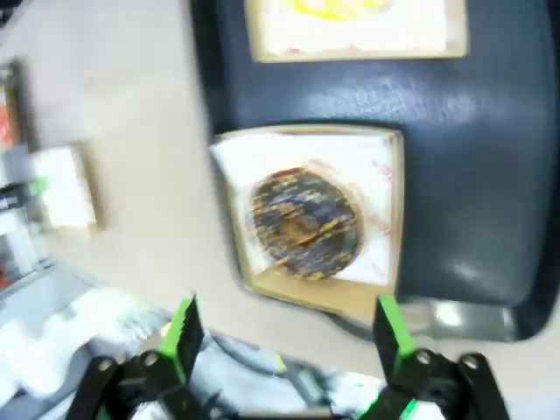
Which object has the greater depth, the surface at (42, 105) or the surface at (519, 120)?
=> The surface at (42, 105)
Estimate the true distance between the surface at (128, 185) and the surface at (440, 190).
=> Approx. 359 millimeters
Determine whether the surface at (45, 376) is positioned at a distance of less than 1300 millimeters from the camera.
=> Yes
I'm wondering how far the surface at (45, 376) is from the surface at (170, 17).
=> Approx. 795 millimeters
